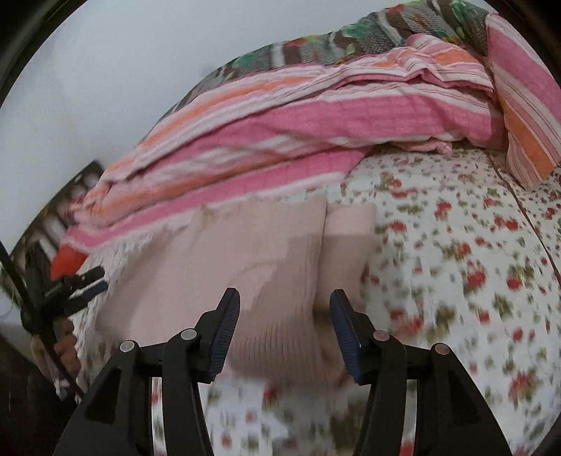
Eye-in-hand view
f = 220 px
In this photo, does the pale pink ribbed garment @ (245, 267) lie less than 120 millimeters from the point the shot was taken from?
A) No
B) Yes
A

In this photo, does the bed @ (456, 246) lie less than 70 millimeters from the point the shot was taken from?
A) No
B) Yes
A

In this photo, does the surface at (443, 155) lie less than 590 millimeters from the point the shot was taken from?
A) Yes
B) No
A

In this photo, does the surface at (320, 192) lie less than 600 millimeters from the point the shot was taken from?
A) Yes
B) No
A

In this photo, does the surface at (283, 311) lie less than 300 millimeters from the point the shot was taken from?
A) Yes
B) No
A

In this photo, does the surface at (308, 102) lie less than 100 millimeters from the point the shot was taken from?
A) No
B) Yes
A

